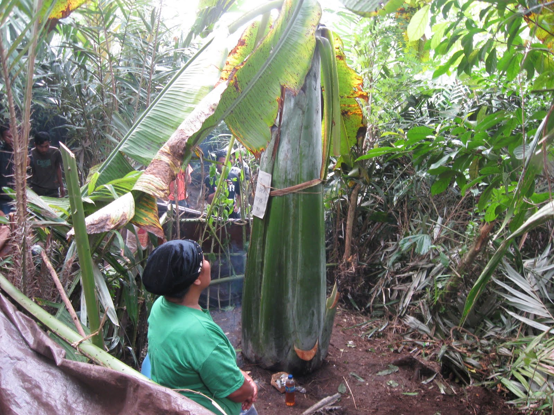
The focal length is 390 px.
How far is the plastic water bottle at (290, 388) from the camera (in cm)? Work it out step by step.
Opposite edges: (290, 374), (290, 406)
Actual span ≈ 19.5 cm
Span in the image = 406 - 374 = 32 px
Distance = focal length * actual span / span in the image = 390 * 19.5 / 32 = 237.7 cm
